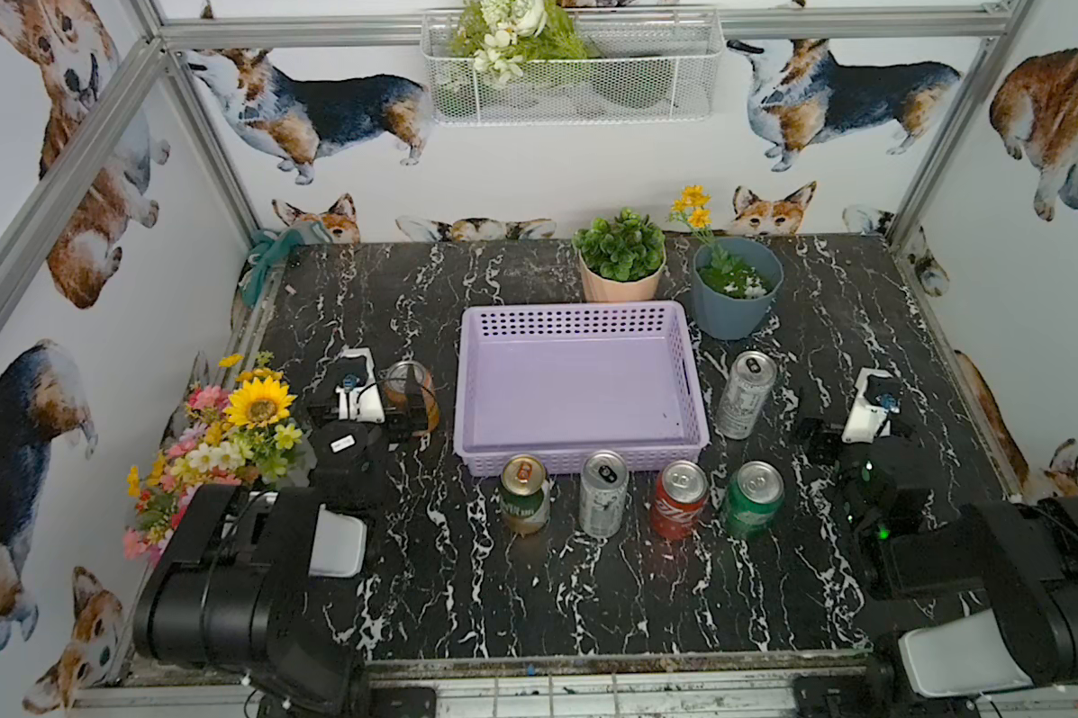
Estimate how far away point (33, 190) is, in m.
0.716
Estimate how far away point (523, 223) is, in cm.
126.5
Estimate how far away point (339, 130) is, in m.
1.091
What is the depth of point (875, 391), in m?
0.773
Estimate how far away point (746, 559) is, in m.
0.874
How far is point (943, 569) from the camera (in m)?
0.604
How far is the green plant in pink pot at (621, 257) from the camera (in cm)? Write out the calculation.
Physical size ≈ 13.8 cm
Edge pixels: (578, 267), (664, 247)
Size in pixels = √((664 - 578)² + (267 - 247)²) = 88 px
Focal length ≈ 670 px
Distance = focal length · physical size / size in pixels = 670 · 13.8 / 88 = 105.1 cm
